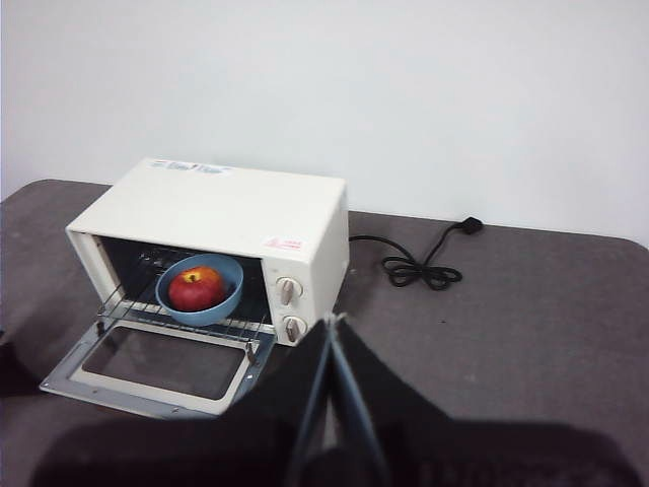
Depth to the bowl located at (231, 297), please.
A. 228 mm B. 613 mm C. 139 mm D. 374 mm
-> B
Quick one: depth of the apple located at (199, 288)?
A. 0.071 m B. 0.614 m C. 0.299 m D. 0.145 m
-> B
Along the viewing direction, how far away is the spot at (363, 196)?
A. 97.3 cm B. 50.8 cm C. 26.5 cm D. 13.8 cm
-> A
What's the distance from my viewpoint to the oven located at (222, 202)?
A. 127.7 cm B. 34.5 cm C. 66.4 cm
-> C
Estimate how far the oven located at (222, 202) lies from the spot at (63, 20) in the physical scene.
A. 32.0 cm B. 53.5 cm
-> B
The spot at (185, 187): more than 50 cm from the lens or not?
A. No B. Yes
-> B
